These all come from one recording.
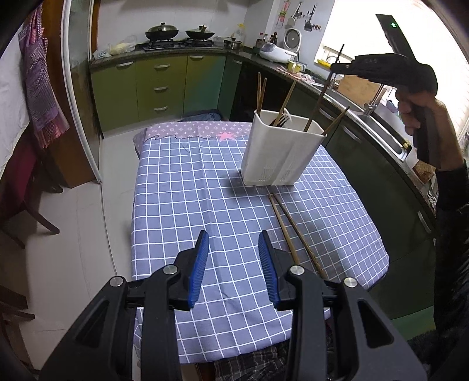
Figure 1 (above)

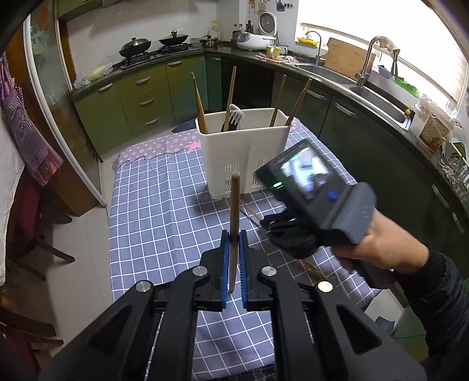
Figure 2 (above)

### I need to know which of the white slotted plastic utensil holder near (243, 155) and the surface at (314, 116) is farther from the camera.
the surface at (314, 116)

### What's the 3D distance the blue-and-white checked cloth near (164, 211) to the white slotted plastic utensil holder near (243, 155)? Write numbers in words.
nineteen centimetres

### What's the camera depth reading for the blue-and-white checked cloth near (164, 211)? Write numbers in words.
thirty-four centimetres

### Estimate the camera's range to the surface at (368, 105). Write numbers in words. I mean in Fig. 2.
fifty-seven centimetres

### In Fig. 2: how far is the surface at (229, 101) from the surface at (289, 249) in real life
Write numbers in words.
twenty-three centimetres

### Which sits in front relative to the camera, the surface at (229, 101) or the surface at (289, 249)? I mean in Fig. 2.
the surface at (289, 249)

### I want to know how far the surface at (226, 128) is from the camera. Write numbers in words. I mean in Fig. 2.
twenty-eight centimetres

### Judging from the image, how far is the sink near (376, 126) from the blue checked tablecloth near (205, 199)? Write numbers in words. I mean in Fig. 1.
one hundred twenty-one centimetres

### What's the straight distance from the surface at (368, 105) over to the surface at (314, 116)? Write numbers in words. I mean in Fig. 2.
thirty-three centimetres

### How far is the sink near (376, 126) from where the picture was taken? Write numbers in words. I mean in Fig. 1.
eighty-six centimetres

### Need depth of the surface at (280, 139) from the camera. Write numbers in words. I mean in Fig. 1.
thirty centimetres

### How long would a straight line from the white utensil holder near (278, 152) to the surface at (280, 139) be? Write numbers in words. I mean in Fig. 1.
three centimetres

